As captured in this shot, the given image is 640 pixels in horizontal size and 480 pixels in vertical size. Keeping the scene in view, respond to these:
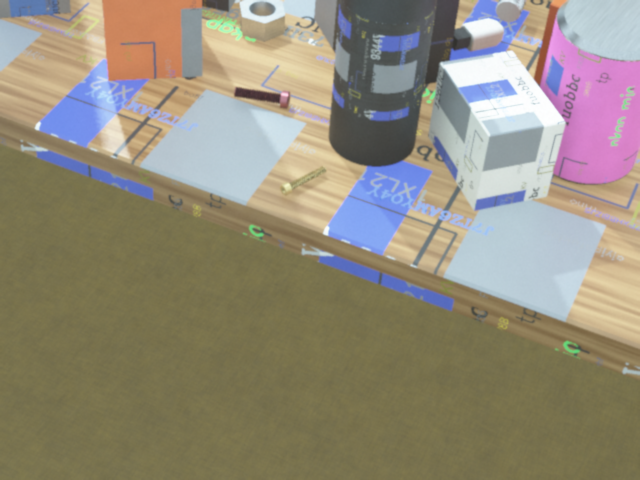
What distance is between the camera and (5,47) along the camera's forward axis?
910 mm

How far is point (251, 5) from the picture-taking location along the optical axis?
940mm

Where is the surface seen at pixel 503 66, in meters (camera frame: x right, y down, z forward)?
(0.120, -0.114, 0.823)

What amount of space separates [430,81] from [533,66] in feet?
0.276

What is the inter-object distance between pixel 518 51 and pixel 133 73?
289 mm

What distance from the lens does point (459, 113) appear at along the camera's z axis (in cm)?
80.8

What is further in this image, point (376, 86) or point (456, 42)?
point (456, 42)

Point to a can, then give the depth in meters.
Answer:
[595,88], 0.783 meters

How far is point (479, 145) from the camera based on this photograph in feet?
2.584

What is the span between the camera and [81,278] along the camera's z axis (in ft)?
6.092

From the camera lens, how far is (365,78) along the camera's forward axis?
792 millimetres

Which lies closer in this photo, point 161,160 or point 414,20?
point 414,20

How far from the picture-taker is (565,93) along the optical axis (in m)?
0.798

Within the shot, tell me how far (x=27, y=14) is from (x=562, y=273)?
1.454 feet

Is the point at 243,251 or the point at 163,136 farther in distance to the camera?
the point at 243,251

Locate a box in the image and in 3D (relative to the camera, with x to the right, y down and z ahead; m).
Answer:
(495, 130), at (0.108, -0.068, 0.775)

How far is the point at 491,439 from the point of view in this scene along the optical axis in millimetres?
1693

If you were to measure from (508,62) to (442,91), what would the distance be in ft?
0.155

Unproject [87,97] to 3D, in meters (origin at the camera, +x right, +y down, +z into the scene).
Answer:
(-0.162, -0.099, 0.875)
